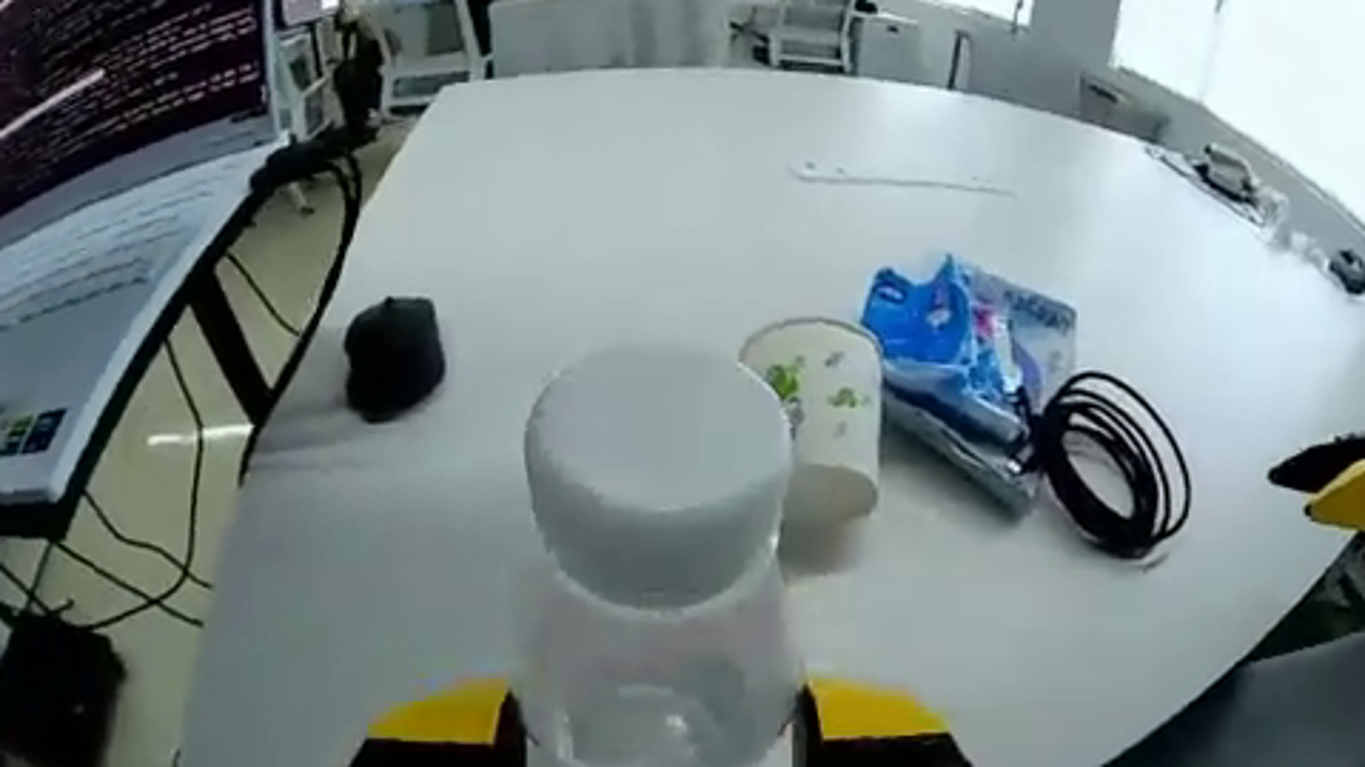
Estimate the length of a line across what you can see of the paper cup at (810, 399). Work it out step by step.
Actual span ~ 9.1 cm
Edge pixels: (810, 320), (810, 523)
Span in pixels = 523 - 320 = 203 px
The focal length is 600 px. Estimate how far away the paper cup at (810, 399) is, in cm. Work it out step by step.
Distance = focal length * actual span / span in pixels = 600 * 9.1 / 203 = 26.9 cm
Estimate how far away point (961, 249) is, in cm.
48.4
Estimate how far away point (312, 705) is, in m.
0.197
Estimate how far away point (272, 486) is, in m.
0.277
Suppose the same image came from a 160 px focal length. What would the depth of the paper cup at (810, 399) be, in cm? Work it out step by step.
Distance = focal length * actual span / span in pixels = 160 * 9.1 / 203 = 7.2 cm
